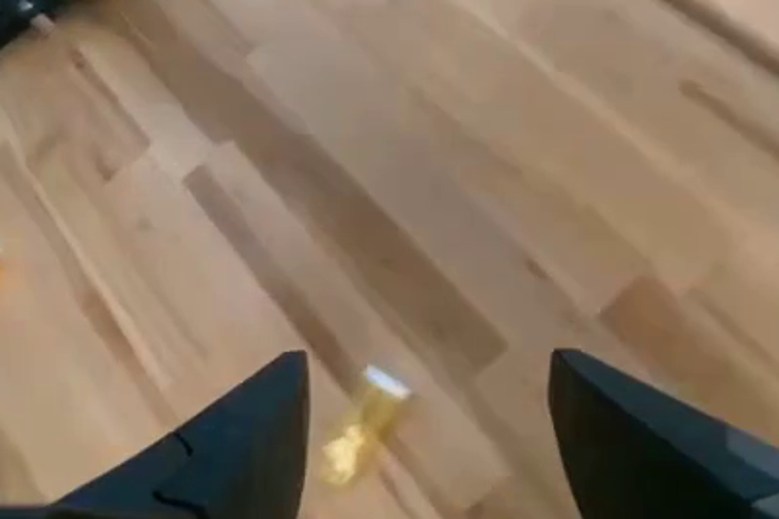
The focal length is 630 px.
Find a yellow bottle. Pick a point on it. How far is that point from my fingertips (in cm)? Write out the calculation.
Where the fingertips would meet: at (440, 373), depth ≈ 10.9 cm
Yellow bottle: at (358, 426), depth ≈ 34.5 cm
Ahead = object depth − fingertip depth = 34.5 − 10.9 = 23.6 cm
Right of the fingertips ≈ -2.2 cm
Down from the fingertips ≈ 6.9 cm
Straight-line distance = √(ahead² + right² + down²) = √(23.6² + (-2.2)² + 6.9²) = 24.7 cm
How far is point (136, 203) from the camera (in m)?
0.43
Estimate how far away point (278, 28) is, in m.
0.45
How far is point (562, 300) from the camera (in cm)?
34.6
